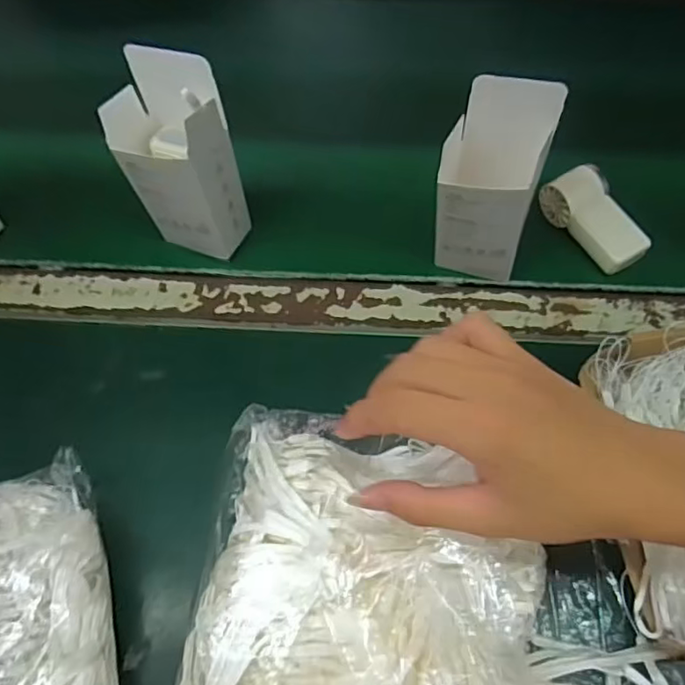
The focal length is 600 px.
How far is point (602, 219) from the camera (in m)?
0.477
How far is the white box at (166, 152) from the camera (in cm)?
44.3
